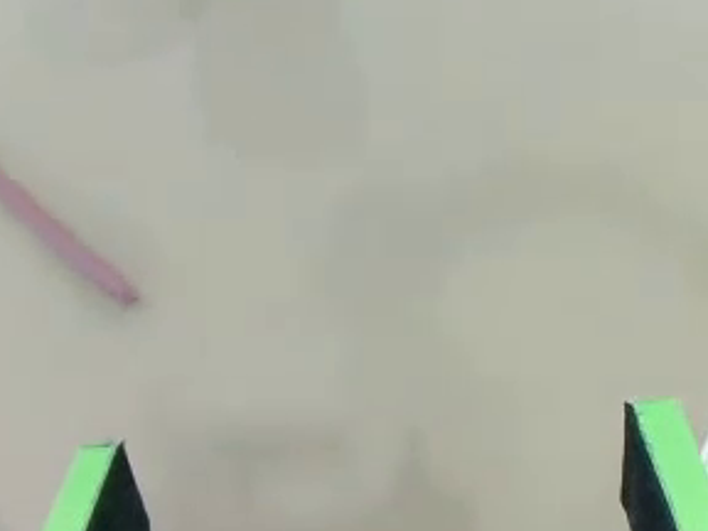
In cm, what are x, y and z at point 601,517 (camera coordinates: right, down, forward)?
(11.5, 11.9, 39.6)

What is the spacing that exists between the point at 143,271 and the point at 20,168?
0.268 feet

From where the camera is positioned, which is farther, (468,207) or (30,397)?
(468,207)

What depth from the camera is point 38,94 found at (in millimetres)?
421

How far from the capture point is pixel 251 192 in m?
0.419

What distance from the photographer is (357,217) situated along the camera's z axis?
0.420 metres

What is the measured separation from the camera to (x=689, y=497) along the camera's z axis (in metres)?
0.121

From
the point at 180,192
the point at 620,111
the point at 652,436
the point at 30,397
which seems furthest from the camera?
the point at 620,111

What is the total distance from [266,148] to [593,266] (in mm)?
168

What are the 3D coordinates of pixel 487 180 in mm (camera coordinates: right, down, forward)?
(65, -41, 430)

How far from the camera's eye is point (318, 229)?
417mm

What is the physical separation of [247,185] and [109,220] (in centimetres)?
6.8

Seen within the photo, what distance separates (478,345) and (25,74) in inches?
10.24

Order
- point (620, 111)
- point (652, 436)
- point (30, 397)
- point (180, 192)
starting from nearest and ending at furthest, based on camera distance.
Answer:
point (652, 436), point (30, 397), point (180, 192), point (620, 111)

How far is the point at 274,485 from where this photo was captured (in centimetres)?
38.9

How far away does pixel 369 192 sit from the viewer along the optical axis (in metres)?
0.423

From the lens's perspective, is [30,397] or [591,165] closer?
[30,397]

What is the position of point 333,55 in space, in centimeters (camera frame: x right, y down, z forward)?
(-1.1, -10.5, 43.9)

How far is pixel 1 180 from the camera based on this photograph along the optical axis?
408 mm

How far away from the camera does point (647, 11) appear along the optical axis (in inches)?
18.16

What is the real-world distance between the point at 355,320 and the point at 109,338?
0.371 ft

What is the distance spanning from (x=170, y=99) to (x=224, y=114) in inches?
1.11
